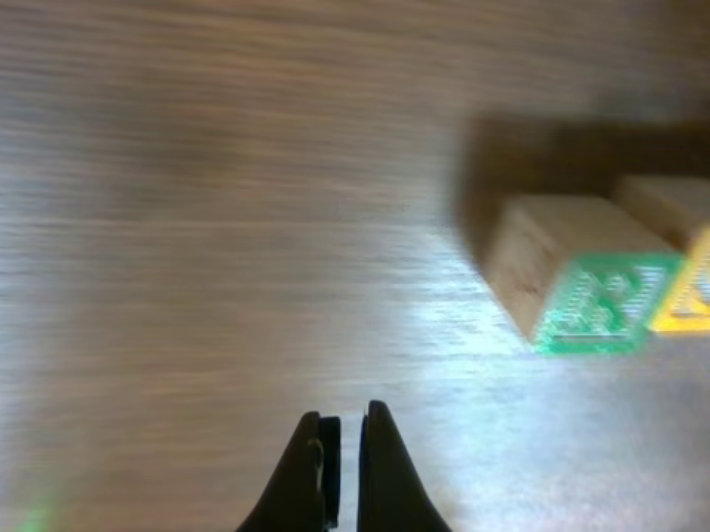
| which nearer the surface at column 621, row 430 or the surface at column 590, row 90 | the surface at column 590, row 90 |
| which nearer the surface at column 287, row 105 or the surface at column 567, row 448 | the surface at column 287, row 105 |
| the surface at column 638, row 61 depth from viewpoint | 12.0 centimetres |
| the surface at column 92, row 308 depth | 12.6 centimetres |
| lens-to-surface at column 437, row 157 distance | 12.3 centimetres |
